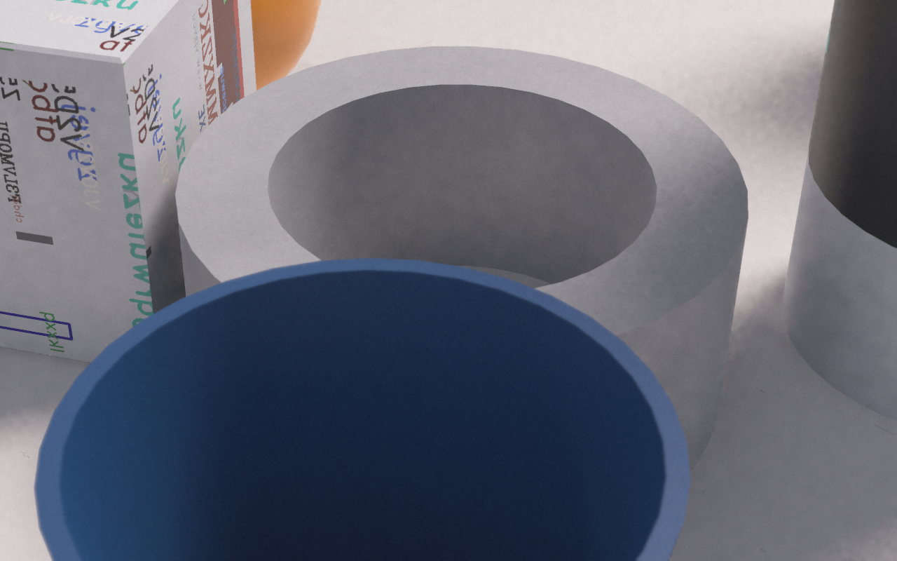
lens-to-surface at (x=44, y=320) distance (cm)	32.8
lens-to-surface at (x=592, y=480) distance (cm)	22.1
lens-to-surface at (x=785, y=65) distance (cm)	44.6
lens-to-surface at (x=715, y=78) distance (cm)	43.9
lens-to-surface at (x=445, y=397) distance (cm)	23.6
lens-to-surface at (x=350, y=167) distance (cm)	33.8
the surface at (x=505, y=181) distance to camera (cm)	34.9
